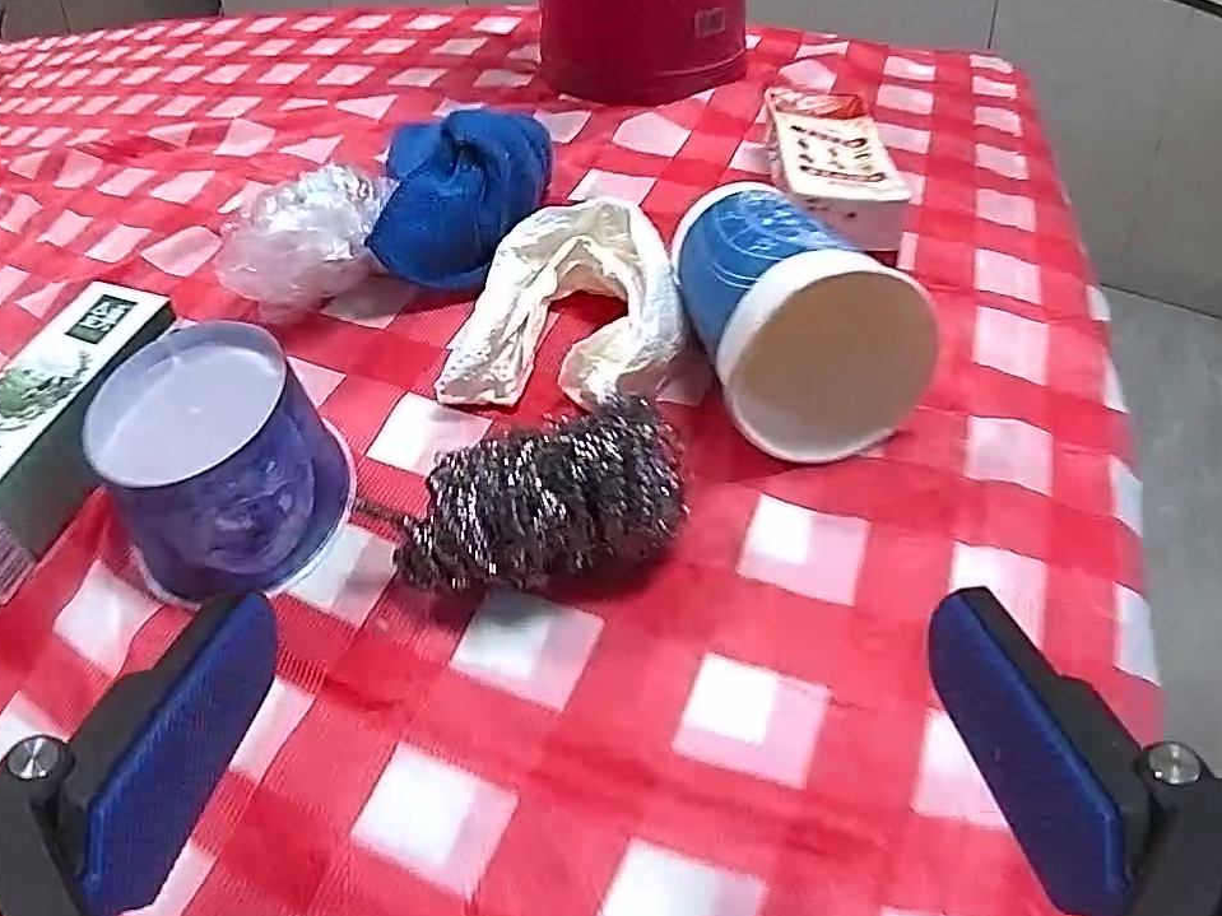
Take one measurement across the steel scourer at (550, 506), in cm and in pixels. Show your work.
Physical size ~ 7.9 cm
Edges: (397, 553), (684, 466)
Size in the image = sqrt((684 - 397)**2 + (553 - 466)**2) = 300 px
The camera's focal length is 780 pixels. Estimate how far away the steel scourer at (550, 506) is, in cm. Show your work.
Depth = focal length * physical size / size in the image = 780 * 7.9 / 300 = 20.5 cm
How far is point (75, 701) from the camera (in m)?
0.182
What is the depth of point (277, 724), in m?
0.183
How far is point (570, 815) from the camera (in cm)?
16.5
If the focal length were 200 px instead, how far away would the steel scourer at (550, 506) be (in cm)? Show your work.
Depth = focal length * physical size / size in the image = 200 * 7.9 / 300 = 5.3 cm
